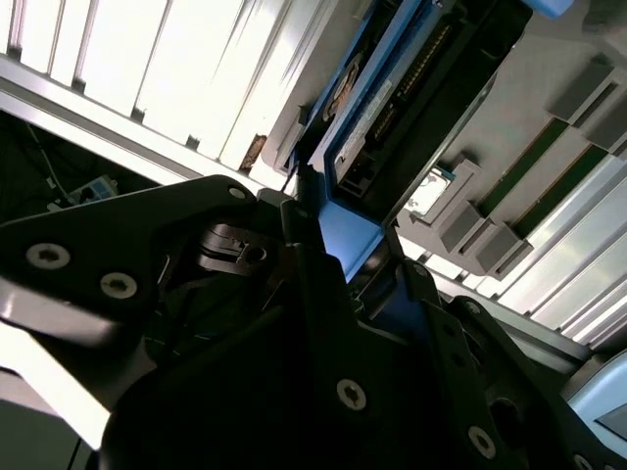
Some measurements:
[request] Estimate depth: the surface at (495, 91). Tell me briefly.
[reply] Its depth is about 9.6 in.
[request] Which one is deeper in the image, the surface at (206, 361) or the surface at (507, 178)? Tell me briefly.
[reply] The surface at (507, 178) is further.
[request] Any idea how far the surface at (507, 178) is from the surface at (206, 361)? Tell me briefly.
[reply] roughly 10.5 in
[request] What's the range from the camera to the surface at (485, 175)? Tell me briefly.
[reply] Approximately 10.7 in.
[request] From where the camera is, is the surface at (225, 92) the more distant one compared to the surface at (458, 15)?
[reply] yep
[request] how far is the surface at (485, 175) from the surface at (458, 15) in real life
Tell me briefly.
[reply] Approximately 7.1 in.
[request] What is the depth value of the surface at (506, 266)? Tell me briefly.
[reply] Depth: 11.3 in.
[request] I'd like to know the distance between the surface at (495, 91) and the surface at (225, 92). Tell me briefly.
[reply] It comes to 6.8 in.
